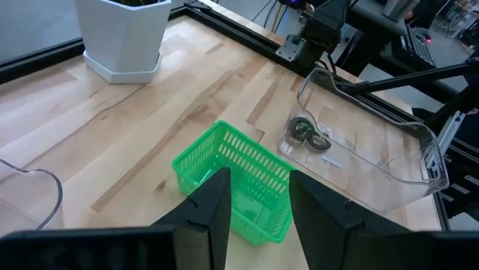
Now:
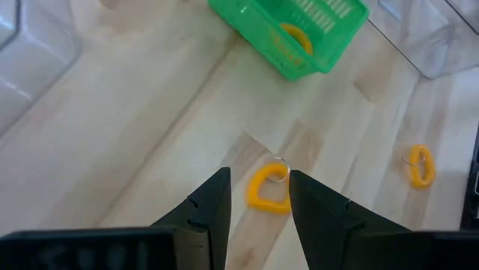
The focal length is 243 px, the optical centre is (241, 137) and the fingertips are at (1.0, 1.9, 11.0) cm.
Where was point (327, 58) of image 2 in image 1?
[278, 230]
